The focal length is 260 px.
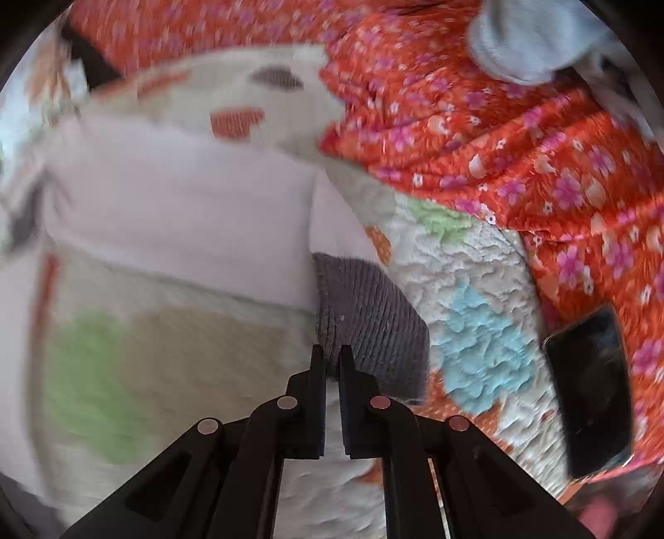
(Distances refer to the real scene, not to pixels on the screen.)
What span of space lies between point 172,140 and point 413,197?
227 millimetres

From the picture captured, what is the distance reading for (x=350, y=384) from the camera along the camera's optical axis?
8.8cm

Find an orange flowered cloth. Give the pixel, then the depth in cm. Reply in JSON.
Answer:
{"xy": [518, 124], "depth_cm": 14.3}

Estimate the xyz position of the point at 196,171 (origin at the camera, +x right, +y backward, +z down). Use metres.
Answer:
(-0.107, -0.173, -0.093)

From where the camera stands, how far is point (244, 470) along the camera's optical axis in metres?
0.048

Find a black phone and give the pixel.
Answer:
[589, 390]

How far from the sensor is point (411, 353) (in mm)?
128

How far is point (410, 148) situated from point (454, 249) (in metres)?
0.104

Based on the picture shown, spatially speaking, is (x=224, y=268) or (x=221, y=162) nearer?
(x=224, y=268)

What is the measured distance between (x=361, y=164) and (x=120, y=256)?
0.204m

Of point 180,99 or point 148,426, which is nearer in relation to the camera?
point 148,426

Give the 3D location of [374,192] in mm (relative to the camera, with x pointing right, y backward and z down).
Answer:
(37, -190, -73)

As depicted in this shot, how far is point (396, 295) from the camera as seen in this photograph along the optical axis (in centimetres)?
13.7

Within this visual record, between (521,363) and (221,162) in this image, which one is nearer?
(521,363)

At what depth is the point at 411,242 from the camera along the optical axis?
6.84 inches

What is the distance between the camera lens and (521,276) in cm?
17.3

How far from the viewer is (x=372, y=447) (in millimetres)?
63

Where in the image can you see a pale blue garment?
(535,37)

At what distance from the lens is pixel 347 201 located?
0.183m

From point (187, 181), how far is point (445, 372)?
9.00 inches
